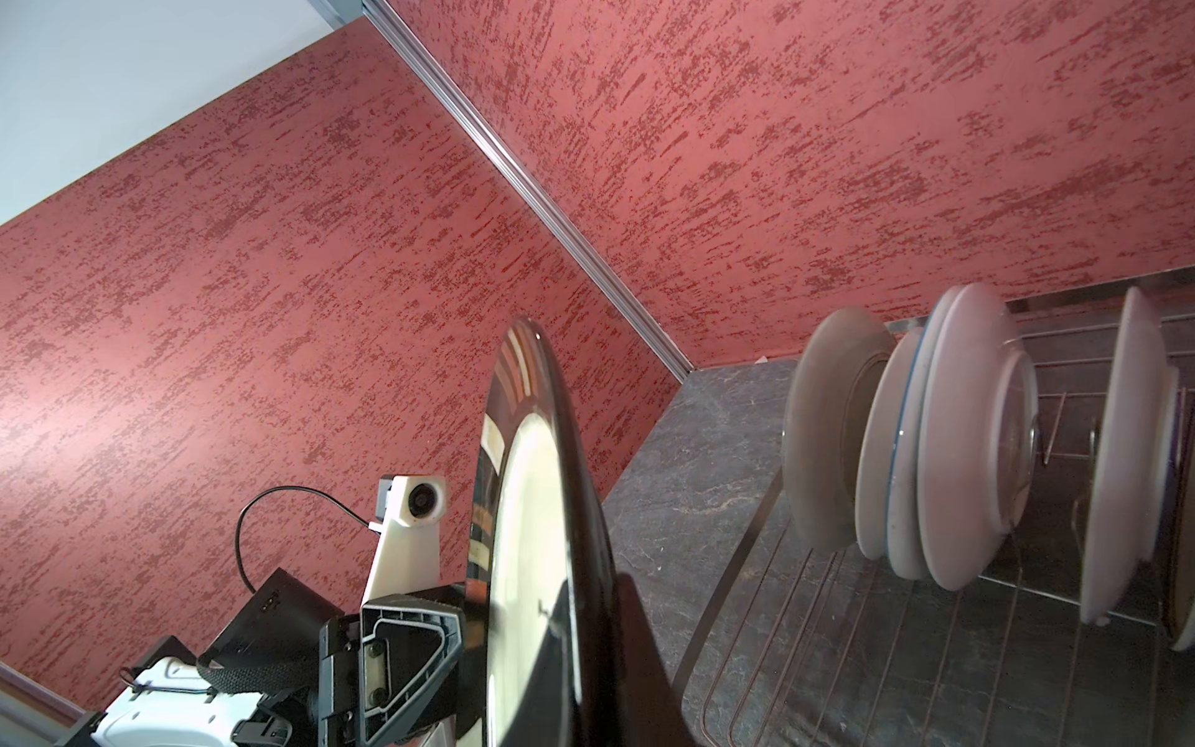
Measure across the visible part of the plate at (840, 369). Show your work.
Physical span ≈ 18.5 cm
Edge pixels: (805, 543), (854, 308)
Apparent span = √((854 − 805)² + (543 − 308)²) = 240 px
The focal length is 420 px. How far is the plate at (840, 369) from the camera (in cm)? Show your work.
Distance = focal length × physical span / apparent span = 420 × 18.5 / 240 = 32.4 cm
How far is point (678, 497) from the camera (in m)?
0.673
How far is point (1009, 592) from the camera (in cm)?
31.3
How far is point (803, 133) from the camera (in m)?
0.476
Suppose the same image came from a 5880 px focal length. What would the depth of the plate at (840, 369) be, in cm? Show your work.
Distance = focal length × physical span / apparent span = 5880 × 18.5 / 240 = 453.2 cm
